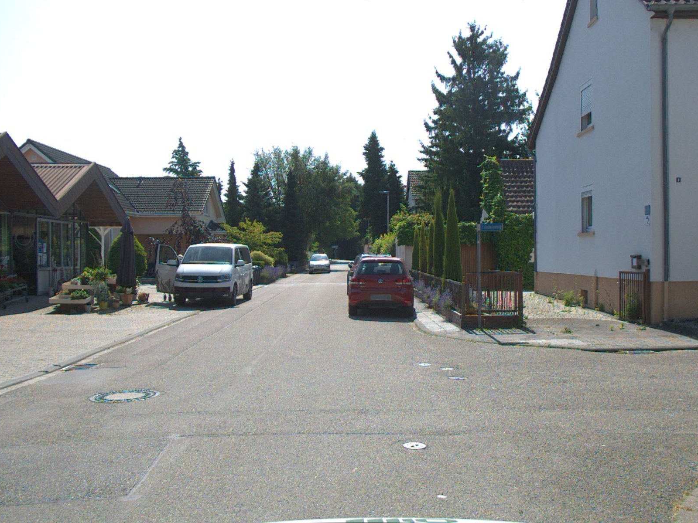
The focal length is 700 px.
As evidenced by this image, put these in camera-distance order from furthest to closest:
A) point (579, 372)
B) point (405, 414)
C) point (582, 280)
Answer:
point (582, 280) → point (579, 372) → point (405, 414)

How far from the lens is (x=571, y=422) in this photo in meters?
6.59

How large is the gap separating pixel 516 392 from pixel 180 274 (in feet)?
52.4

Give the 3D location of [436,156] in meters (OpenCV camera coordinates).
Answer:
(7.03, -8.03, 56.41)

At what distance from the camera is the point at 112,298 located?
22.6 m

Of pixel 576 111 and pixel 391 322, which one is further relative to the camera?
pixel 576 111

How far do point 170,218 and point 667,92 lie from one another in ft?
115

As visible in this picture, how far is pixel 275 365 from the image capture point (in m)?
10.2

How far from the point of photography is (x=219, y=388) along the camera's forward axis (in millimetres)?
8563

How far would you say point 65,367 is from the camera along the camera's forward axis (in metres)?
10.9

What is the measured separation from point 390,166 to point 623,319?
54.0 m

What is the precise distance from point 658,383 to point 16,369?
29.8 feet

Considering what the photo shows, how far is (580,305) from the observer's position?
19481mm

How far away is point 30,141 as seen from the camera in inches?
1585

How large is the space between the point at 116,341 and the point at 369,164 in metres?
57.4

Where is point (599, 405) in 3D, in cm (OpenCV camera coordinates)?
(260, 143, 726)

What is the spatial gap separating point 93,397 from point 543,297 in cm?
1656

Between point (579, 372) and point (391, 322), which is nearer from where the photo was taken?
point (579, 372)

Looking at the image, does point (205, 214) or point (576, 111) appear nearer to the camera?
point (576, 111)

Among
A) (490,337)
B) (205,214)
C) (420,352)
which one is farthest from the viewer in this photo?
(205,214)

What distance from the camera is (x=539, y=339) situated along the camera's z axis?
516 inches

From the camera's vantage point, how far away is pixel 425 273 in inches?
951

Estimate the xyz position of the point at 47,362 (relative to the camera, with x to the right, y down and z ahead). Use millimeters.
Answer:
(-4779, 1537, 11300)
